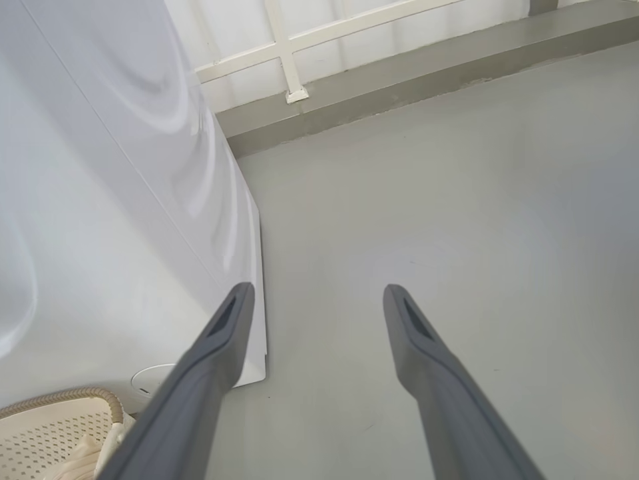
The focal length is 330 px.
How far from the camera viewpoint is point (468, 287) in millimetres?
497

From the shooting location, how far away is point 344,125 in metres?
0.975

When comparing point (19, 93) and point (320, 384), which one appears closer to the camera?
point (19, 93)

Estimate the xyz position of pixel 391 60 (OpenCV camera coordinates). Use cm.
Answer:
(23.0, -57.5, 105.8)

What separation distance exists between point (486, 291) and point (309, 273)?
0.283m

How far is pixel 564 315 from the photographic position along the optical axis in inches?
16.98

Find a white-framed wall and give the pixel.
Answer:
[295,47]

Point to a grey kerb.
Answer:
[415, 74]

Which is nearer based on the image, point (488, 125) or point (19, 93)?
point (19, 93)

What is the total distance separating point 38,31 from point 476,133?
0.810 meters

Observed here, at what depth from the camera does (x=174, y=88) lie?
412 mm

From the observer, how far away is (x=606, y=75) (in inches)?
31.76

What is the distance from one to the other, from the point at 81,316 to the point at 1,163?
164 millimetres

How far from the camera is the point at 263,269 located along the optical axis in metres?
0.635

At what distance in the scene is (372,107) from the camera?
0.955 metres

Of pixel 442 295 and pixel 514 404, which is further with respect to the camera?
pixel 442 295

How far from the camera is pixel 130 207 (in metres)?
0.251

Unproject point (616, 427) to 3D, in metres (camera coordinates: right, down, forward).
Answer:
(0.308, 0.193, 0.335)

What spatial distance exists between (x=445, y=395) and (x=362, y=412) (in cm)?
38.7
